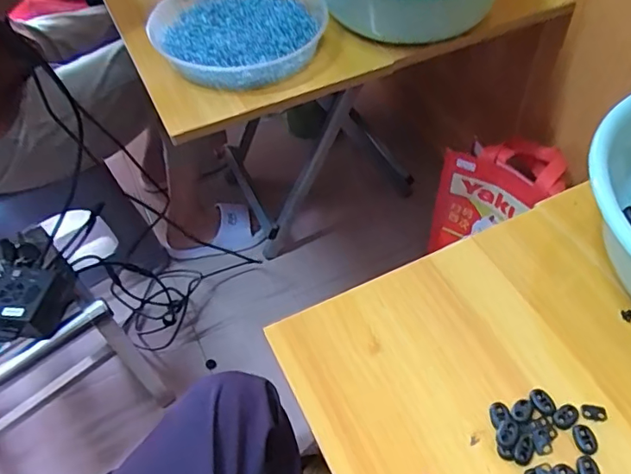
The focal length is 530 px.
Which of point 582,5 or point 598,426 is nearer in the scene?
point 598,426

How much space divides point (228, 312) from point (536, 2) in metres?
0.70

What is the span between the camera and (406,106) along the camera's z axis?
1.02 m

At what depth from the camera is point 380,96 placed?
100.2 cm

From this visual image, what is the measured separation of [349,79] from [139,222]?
19.45 inches

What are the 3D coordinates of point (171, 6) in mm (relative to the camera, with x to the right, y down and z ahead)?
(-172, -275, 677)

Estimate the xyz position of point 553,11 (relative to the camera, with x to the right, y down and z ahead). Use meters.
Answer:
(0.310, -0.289, 0.694)

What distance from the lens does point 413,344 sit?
42.5cm

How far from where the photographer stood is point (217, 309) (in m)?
0.99

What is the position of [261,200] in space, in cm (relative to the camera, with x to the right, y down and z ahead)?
(-11.0, -7.2, 112.3)

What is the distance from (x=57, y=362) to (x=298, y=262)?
1.558ft

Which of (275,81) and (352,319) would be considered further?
(275,81)

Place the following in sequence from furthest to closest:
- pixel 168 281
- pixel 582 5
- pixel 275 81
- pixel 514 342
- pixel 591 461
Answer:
pixel 168 281 > pixel 582 5 > pixel 275 81 > pixel 514 342 > pixel 591 461

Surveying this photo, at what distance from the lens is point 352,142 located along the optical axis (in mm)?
1105

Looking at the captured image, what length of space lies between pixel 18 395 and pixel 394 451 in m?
0.70

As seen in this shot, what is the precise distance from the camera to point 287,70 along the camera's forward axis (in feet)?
2.08

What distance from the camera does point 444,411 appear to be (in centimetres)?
38.9

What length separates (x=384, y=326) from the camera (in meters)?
0.43

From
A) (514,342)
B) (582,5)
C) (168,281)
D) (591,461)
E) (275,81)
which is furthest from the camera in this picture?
(168,281)

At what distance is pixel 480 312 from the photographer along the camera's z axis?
42.9cm

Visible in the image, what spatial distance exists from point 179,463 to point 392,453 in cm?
28.4

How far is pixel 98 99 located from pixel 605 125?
62.8 centimetres

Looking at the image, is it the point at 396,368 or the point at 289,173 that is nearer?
the point at 396,368
